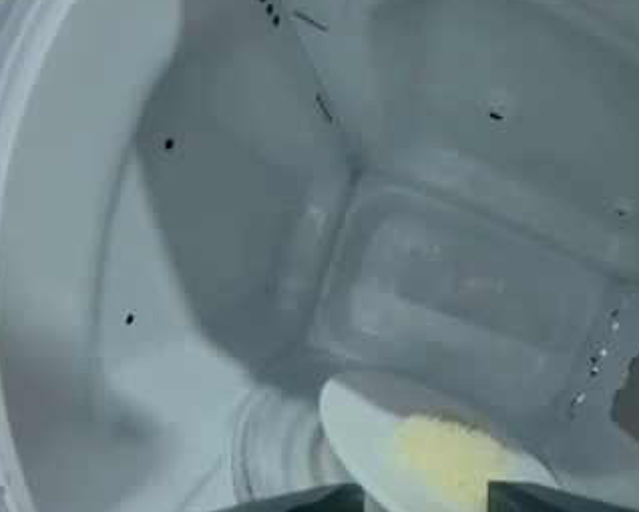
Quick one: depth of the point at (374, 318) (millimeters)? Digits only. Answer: 255
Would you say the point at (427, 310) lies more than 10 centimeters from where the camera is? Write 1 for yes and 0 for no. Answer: 1
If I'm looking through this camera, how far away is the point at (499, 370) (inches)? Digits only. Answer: 9.0
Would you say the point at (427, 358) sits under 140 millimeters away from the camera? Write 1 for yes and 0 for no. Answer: 0
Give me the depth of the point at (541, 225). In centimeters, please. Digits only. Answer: 19.3
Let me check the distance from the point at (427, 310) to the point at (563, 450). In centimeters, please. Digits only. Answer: 18.6
